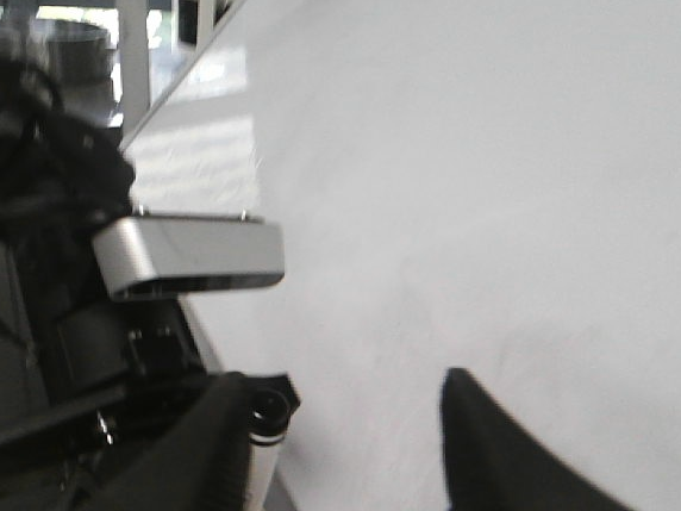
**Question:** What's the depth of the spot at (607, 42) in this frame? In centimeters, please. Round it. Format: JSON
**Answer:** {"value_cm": 38}

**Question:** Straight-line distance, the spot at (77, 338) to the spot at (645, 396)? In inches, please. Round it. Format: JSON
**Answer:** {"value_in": 10}

